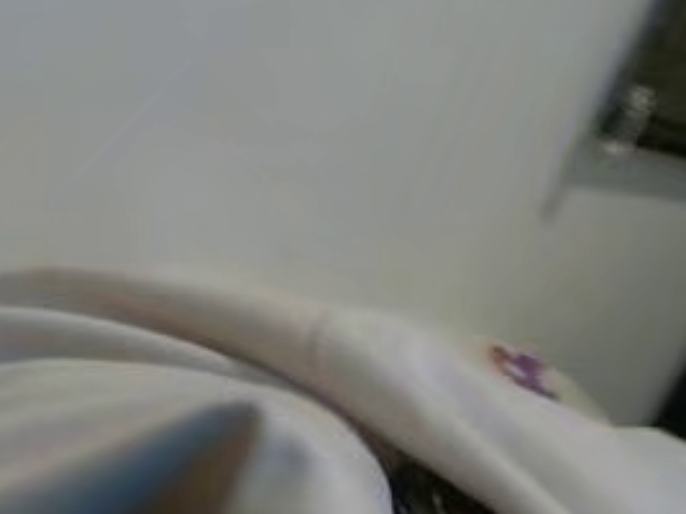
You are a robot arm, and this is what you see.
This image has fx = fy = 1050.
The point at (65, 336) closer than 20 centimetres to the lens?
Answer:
Yes
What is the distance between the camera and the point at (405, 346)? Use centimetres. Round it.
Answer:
Its depth is about 10 centimetres.
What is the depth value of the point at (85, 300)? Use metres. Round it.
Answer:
It's roughly 0.14 metres from the lens.
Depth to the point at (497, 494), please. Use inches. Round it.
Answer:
Somewhere near 3 inches.
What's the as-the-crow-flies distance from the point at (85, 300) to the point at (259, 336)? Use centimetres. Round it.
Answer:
About 4 centimetres apart.
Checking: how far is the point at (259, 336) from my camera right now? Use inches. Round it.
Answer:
Roughly 4 inches.
